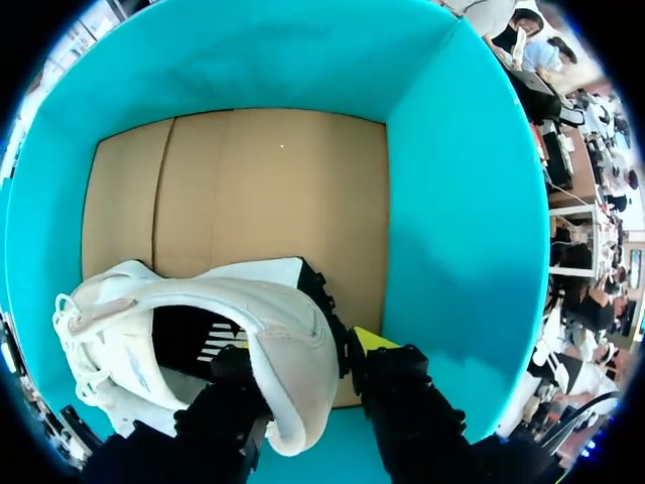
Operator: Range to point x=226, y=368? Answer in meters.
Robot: 0.067 meters
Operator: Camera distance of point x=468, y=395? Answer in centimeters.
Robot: 6.4 centimeters
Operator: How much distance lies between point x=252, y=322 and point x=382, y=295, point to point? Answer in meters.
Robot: 0.131 meters
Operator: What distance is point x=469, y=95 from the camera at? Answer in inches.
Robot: 2.6 inches
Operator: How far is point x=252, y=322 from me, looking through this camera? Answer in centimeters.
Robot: 6.9 centimeters
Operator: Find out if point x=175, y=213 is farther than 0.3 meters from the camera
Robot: No
